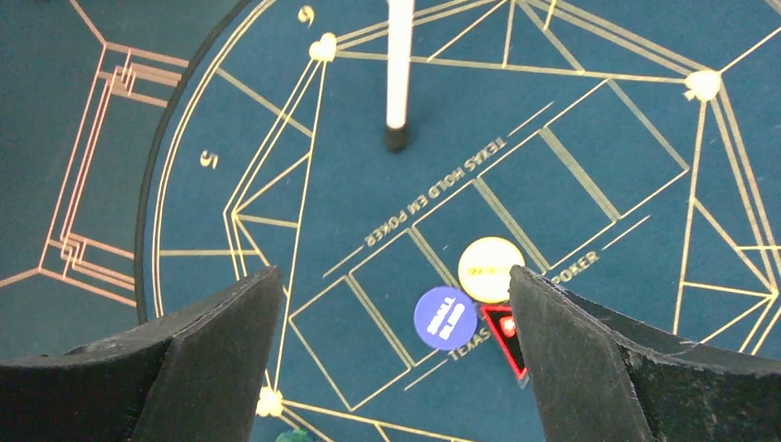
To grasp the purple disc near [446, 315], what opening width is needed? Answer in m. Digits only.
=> 0.047
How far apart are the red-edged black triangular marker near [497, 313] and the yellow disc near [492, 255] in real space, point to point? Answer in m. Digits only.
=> 0.043
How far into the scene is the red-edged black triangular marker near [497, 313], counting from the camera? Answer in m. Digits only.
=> 0.297
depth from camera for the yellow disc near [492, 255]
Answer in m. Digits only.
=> 0.301
